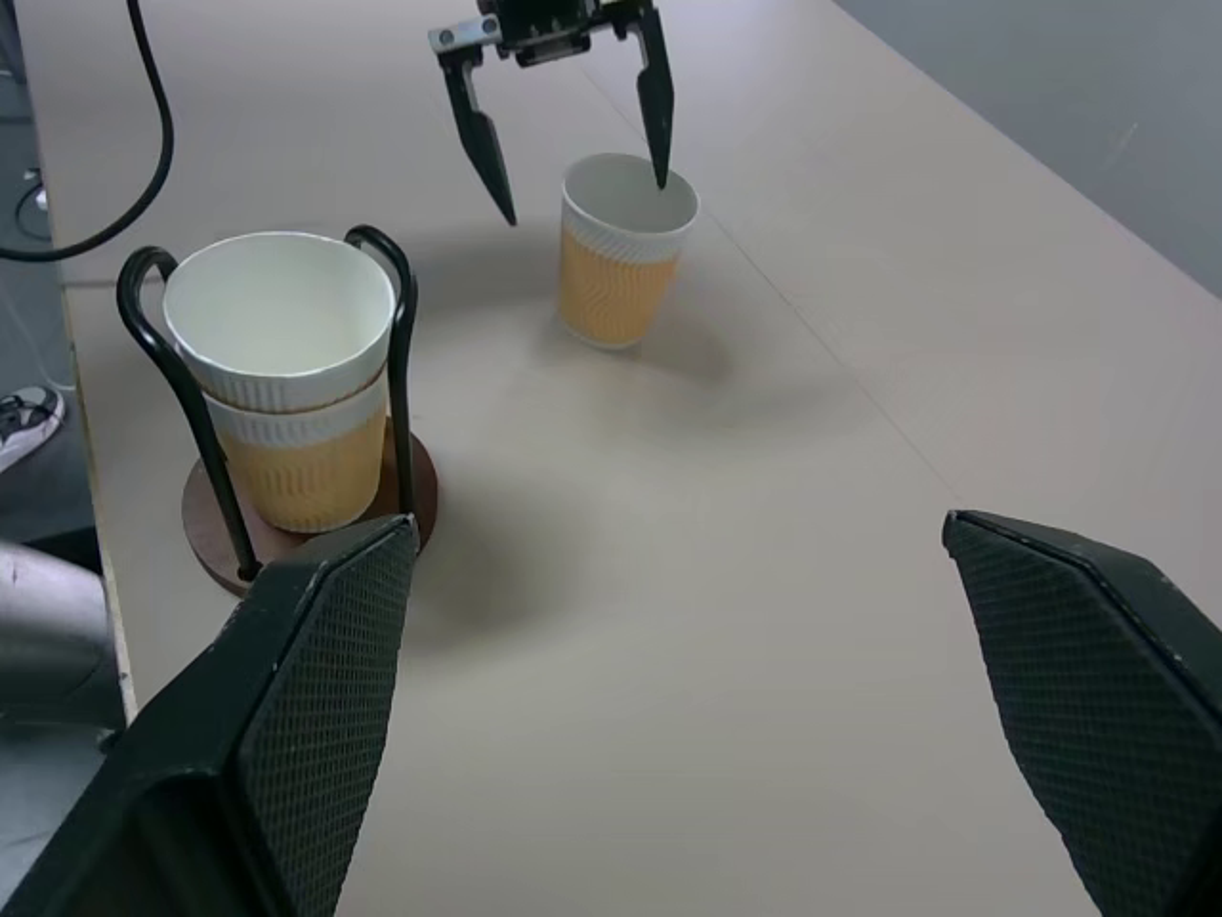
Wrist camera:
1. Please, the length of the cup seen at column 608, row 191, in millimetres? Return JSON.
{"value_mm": 100}
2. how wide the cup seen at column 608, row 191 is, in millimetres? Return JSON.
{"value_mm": 62}
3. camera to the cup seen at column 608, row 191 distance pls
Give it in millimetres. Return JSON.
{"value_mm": 407}
